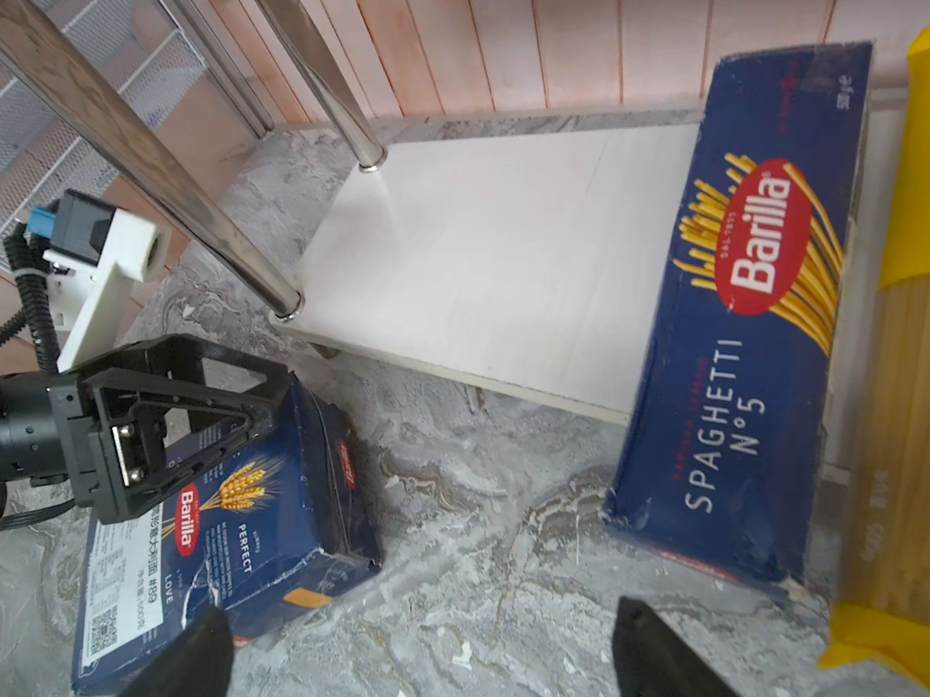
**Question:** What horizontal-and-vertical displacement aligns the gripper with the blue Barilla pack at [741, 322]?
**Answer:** 13.5 cm to the right, then 1.8 cm up.

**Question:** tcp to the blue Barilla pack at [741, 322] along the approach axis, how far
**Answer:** 12.1 cm.

